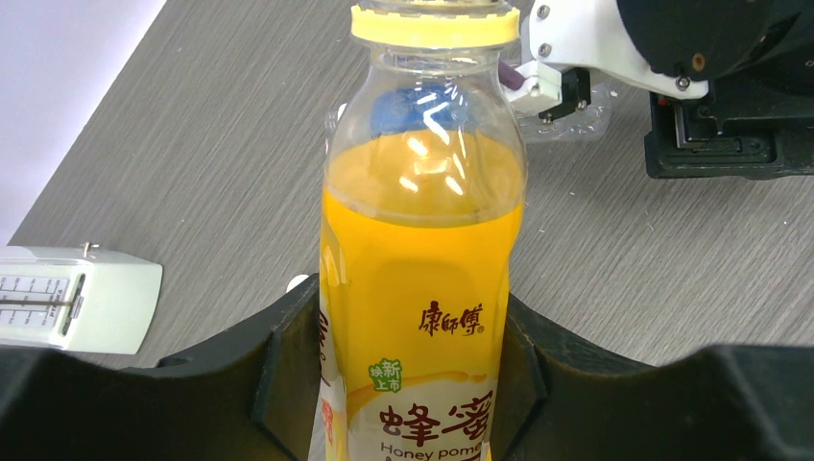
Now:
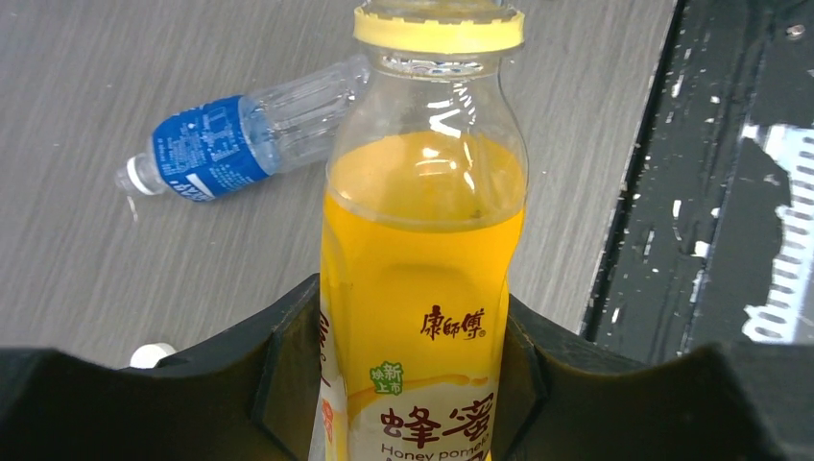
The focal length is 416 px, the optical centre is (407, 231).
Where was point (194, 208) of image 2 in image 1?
hidden
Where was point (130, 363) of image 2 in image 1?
[285, 286]
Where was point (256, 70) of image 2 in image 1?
hidden
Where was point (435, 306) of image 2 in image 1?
moved
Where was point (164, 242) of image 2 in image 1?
hidden
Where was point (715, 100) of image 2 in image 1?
out of view
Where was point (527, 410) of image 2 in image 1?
on the gripper
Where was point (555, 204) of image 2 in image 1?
[790, 264]
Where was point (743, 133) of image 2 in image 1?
out of view
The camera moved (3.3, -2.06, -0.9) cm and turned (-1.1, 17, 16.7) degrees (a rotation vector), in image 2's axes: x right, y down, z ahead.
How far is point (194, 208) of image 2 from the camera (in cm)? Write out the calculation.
Same point in image 1: hidden, so can't triangulate
Depth ≈ 34.3 cm
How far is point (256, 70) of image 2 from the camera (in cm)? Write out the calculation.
Same point in image 1: hidden, so can't triangulate
Depth ≈ 35.0 cm
